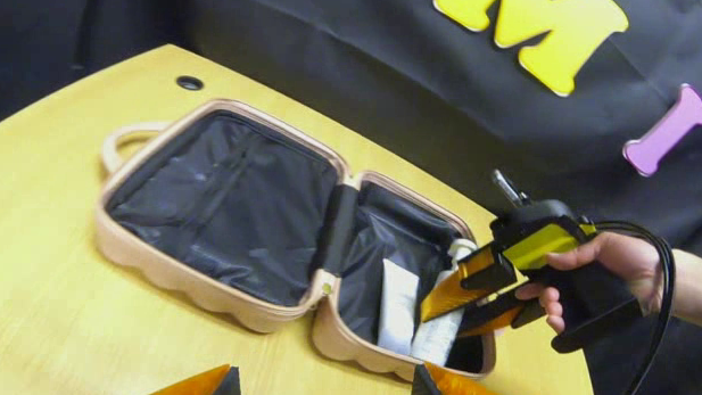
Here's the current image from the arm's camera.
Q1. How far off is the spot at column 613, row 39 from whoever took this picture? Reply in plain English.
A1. The distance between the lens and the spot at column 613, row 39 is 534 mm.

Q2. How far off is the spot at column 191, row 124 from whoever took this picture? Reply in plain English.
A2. The distance between the lens and the spot at column 191, row 124 is 391 mm.

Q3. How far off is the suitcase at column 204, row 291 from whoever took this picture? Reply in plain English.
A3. The distance between the lens and the suitcase at column 204, row 291 is 267 mm.

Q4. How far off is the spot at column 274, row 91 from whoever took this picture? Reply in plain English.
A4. The distance between the lens and the spot at column 274, row 91 is 701 mm.

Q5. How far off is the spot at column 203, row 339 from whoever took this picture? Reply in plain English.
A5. The distance between the lens and the spot at column 203, row 339 is 263 mm.

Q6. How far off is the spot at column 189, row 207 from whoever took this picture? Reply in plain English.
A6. The distance between the lens and the spot at column 189, row 207 is 322 mm.

